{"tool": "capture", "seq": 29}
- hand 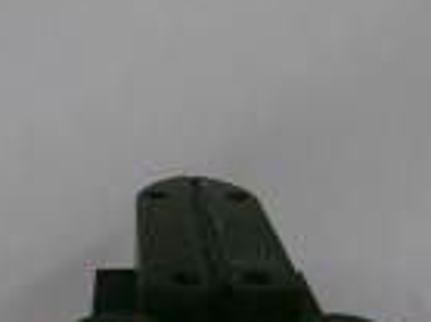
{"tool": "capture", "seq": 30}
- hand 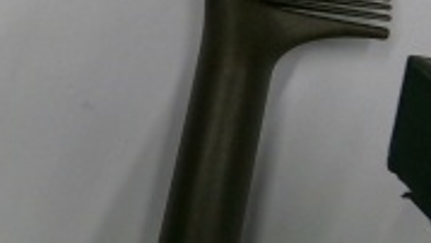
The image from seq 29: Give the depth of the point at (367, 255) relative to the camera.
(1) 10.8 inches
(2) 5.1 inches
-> 2
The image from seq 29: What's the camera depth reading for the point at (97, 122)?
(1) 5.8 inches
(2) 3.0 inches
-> 1
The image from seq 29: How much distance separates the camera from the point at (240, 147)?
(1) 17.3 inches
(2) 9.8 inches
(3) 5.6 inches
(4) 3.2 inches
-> 3
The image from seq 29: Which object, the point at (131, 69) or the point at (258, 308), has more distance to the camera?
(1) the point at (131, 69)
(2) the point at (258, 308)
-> 1
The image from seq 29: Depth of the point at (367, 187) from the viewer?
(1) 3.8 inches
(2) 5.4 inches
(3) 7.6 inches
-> 2
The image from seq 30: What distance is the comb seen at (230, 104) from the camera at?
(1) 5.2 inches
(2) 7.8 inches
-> 1
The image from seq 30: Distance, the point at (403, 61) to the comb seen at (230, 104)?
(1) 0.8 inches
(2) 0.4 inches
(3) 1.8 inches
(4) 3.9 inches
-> 3
